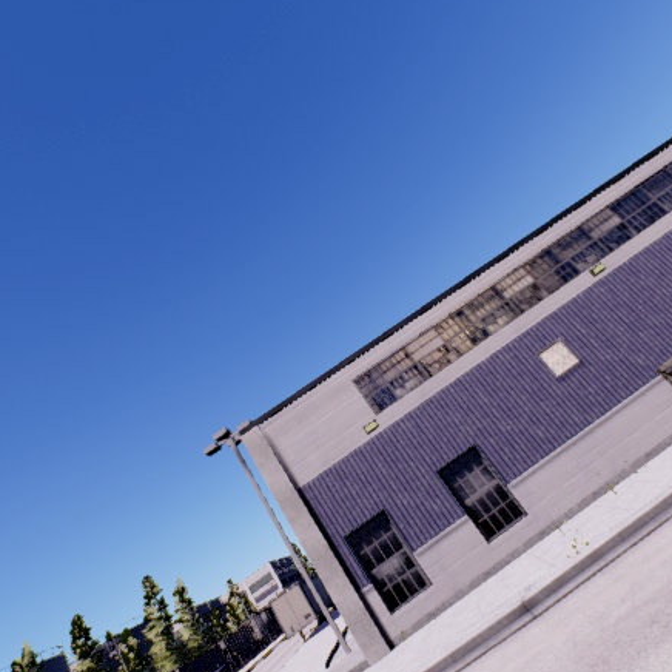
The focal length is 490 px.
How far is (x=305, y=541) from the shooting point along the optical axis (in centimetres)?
1512

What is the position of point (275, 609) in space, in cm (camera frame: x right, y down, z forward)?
(-443, 1995, 3576)

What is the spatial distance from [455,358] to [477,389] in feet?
4.20

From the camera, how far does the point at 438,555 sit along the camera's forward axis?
14642 mm

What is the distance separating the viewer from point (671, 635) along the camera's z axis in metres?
5.95

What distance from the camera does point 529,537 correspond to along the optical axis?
1448 cm

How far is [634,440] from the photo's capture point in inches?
590

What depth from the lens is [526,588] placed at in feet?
35.2

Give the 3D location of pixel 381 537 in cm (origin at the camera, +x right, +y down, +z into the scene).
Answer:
(140, 622, 1518)

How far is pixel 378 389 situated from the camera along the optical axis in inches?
662

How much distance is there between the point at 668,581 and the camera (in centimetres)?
733

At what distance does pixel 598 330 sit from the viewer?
16.3 metres

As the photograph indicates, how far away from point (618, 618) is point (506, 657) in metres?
2.41

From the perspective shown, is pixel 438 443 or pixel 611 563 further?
pixel 438 443

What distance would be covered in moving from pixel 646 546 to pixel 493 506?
19.7ft

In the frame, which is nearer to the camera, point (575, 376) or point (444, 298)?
point (575, 376)

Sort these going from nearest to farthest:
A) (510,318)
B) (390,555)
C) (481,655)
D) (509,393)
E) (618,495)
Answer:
1. (481,655)
2. (618,495)
3. (390,555)
4. (509,393)
5. (510,318)

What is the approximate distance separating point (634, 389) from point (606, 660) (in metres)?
11.1

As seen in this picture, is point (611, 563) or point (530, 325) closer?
point (611, 563)

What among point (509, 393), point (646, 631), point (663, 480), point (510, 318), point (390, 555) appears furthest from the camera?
point (510, 318)

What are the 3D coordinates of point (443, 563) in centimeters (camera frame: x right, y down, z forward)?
(316, 673, 1456)

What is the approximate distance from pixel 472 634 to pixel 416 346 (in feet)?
29.8

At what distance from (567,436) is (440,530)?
490 centimetres
